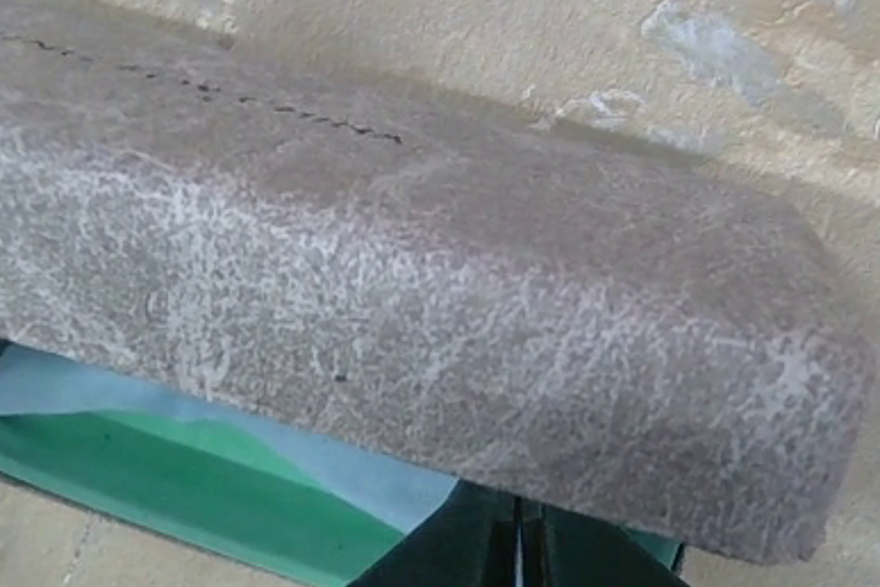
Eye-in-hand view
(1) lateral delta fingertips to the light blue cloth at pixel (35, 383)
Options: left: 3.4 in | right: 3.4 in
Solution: left: 3.4 in
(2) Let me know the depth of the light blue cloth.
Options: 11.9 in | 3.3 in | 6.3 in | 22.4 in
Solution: 6.3 in
